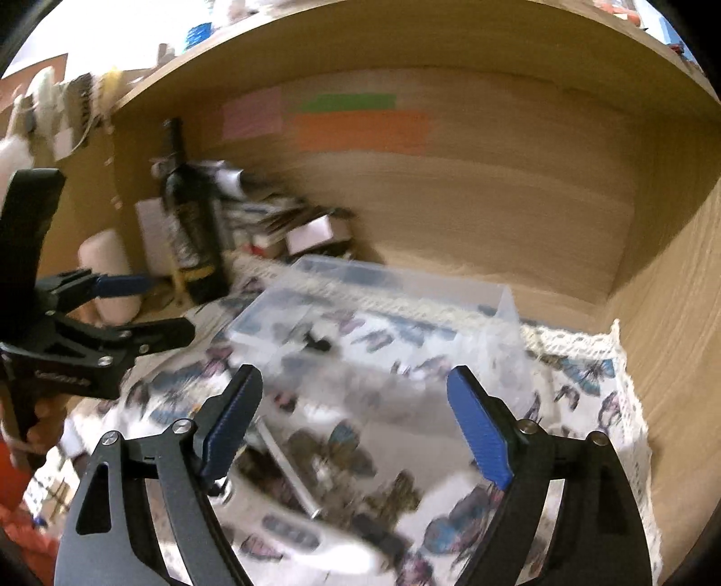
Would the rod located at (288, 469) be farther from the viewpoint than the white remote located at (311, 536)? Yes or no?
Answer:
Yes
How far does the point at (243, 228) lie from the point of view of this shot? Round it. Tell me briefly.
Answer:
Around 37 cm.
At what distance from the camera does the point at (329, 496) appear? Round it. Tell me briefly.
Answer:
About 17 cm from the camera.
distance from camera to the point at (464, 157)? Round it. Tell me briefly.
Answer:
31 cm or so.
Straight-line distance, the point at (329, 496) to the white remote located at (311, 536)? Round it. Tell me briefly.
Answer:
About 4 cm.
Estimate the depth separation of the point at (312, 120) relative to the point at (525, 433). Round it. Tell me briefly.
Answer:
Roughly 30 cm farther from the camera.
